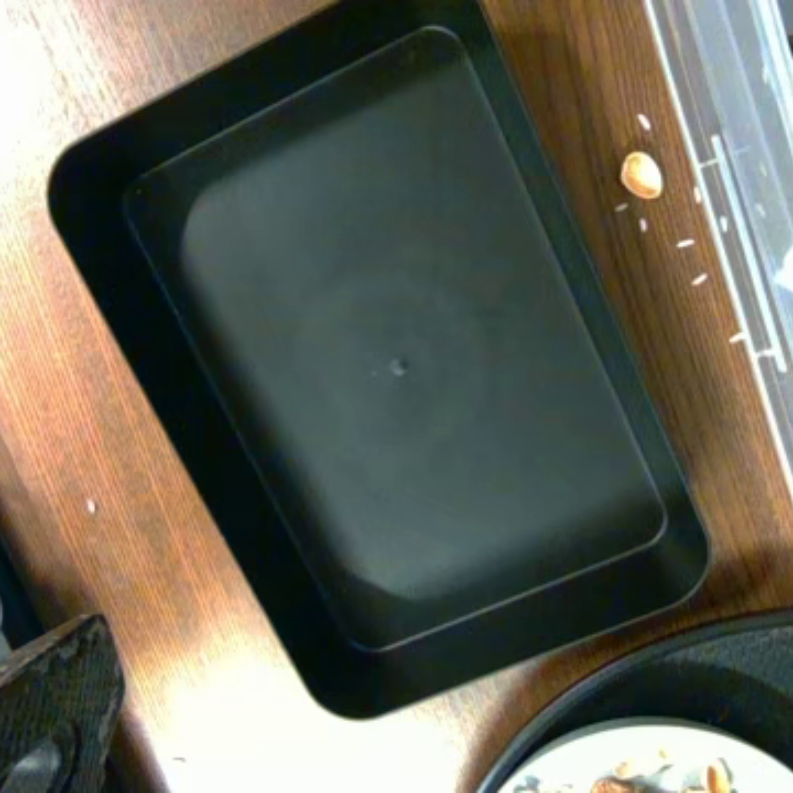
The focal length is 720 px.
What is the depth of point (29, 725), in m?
0.076
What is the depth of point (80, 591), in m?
0.358
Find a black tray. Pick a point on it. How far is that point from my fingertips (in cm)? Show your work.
Where the fingertips would meet: pixel (464, 651), depth ≈ 9.5 cm
Black tray: pixel (316, 221), depth ≈ 31.3 cm
Forward = object depth − fingertip depth = 31.3 − 9.5 = 21.8 cm
Right of the fingertips ≈ -6.7 cm
Down from the fingertips ≈ -11.1 cm
Straight-line distance = √(forward² + right² + down²) = √(21.8² + (-6.7)² + (-11.1)²) = 25.4 cm
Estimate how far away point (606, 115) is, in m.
0.299
